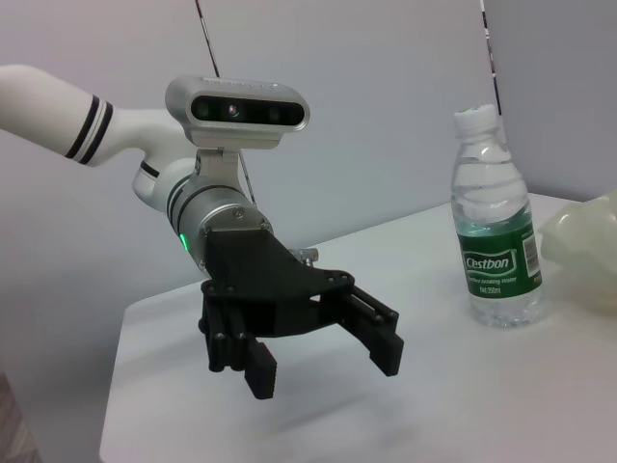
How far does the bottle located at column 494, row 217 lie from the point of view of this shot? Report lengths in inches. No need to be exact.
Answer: Looks like 18 in.
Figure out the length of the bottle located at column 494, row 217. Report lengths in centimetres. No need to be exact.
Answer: It comes to about 18 cm.
